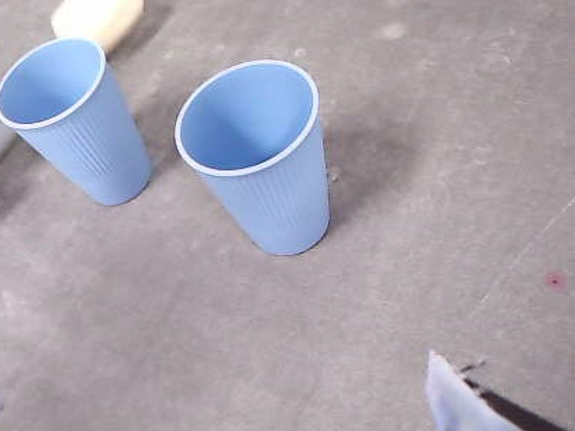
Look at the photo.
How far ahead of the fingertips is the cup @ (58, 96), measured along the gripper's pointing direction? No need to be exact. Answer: 366 mm
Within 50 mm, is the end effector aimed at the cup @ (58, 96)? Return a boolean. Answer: false
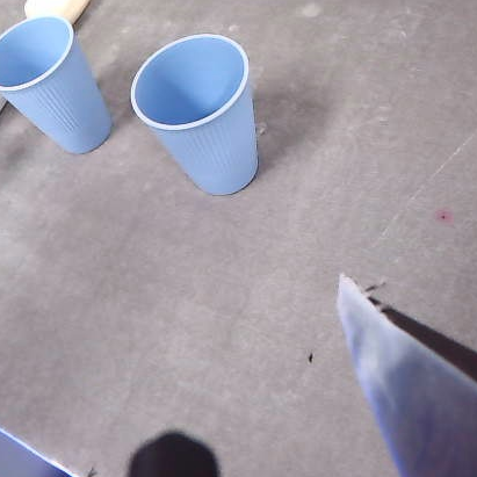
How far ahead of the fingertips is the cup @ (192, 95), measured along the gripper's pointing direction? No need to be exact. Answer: 293 mm
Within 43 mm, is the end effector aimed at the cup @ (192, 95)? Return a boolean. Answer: true
